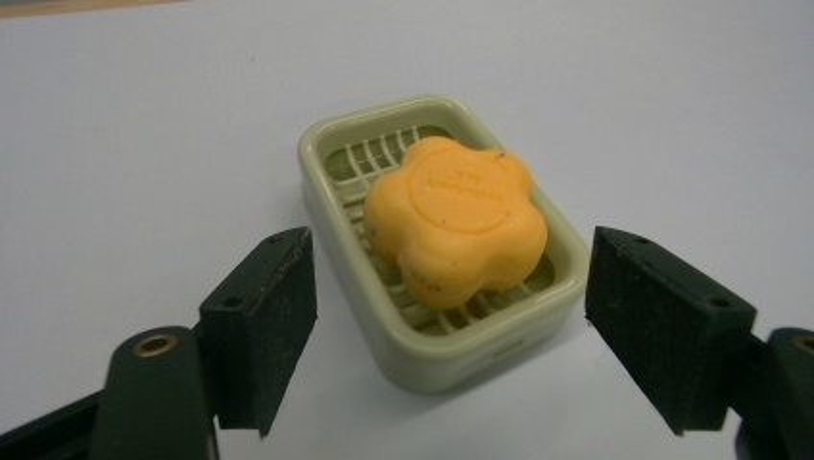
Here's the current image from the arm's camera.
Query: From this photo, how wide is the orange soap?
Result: 63 millimetres
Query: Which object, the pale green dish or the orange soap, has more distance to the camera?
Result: The pale green dish
